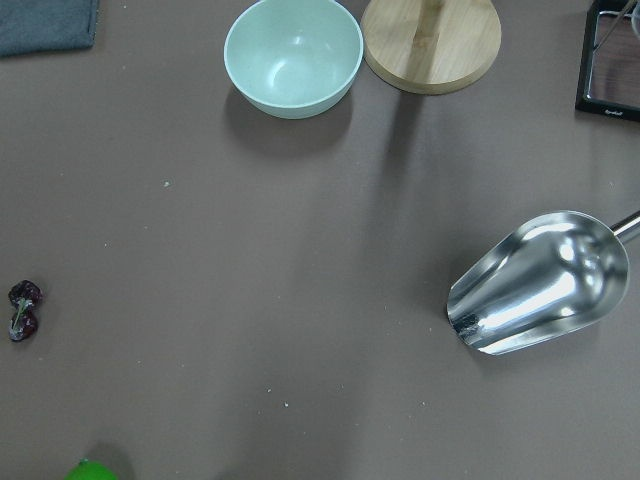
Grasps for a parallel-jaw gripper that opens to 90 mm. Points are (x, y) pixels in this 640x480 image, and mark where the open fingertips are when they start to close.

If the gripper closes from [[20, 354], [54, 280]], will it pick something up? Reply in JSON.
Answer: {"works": false, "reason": "slips"}

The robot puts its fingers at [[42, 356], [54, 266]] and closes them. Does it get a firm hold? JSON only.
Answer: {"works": false, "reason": "misses"}

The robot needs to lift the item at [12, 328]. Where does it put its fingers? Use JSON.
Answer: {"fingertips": [[16, 275], [37, 349]]}

